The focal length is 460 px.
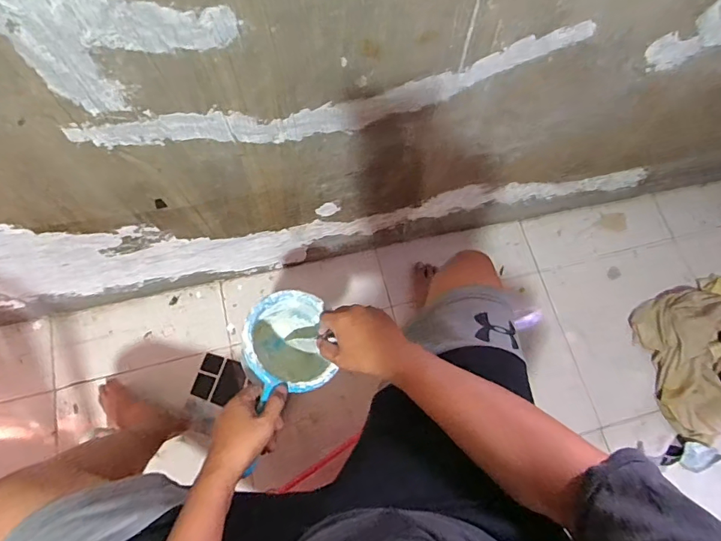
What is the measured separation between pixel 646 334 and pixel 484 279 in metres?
0.654

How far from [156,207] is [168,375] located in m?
0.472

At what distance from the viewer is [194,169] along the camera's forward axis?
2.340ft

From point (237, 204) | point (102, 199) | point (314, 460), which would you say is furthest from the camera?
point (314, 460)

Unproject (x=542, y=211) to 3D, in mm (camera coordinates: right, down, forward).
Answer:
(472, -153, 1184)

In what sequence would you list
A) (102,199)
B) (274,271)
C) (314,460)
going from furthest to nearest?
(274,271), (314,460), (102,199)

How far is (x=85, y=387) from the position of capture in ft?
3.555

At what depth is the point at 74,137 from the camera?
23.16 inches

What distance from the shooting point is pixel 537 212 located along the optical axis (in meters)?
1.191

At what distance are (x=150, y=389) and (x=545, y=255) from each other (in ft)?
3.347

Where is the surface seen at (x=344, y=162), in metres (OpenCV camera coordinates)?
(-0.027, -0.184, 0.789)

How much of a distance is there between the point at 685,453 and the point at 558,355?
0.329 meters

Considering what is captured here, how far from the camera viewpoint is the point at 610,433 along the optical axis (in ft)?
3.452

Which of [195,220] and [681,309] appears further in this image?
[681,309]

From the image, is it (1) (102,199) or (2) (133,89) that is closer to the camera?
(2) (133,89)

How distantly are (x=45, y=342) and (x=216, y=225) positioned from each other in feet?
1.830

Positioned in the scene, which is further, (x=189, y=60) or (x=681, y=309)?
(x=681, y=309)

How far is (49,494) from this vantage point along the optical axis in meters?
0.548

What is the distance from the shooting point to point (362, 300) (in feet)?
3.849

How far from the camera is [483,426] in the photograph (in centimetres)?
47.8

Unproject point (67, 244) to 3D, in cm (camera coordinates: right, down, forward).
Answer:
(-52.8, -4.7, 84.9)

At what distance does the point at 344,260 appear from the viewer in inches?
46.59

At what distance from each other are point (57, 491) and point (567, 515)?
561mm
